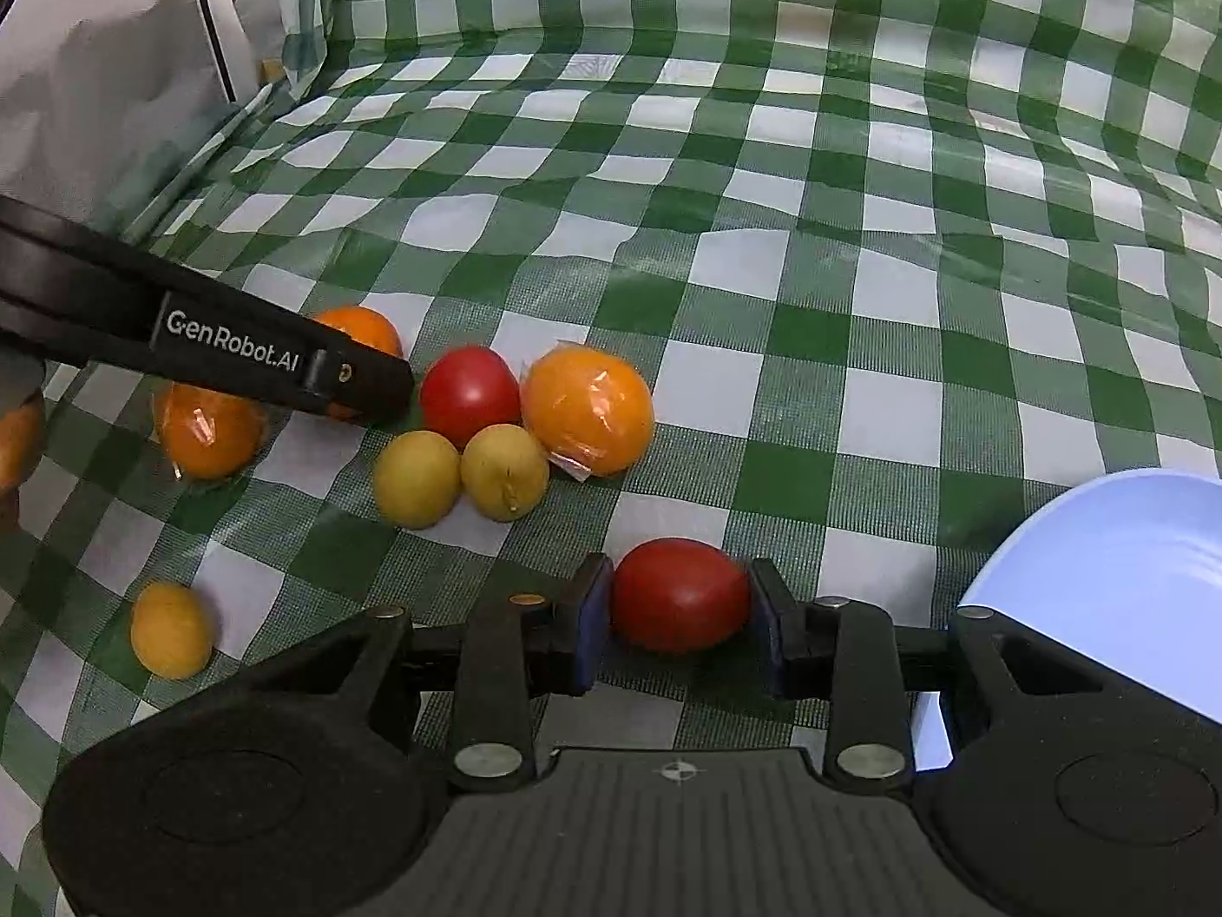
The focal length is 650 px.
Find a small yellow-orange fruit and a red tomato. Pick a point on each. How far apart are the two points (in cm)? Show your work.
Small yellow-orange fruit: pixel (171, 630), depth ≈ 12.7 cm
Red tomato: pixel (680, 596), depth ≈ 12.7 cm
Offset in the image plane ≈ 13.8 cm
Depth offset = 12.7 - 12.7 = 0.0 cm
Straight-line distance = √(offset in the image plane² + depth offset²) = √(13.8² + 0.0²) = 13.8 cm
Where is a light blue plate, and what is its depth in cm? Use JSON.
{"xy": [1208, 620], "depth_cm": 14.7}
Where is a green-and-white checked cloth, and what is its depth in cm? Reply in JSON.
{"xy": [861, 229], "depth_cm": 25.7}
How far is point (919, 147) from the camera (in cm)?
28.8
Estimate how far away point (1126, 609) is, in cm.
15.2
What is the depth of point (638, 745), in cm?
14.2
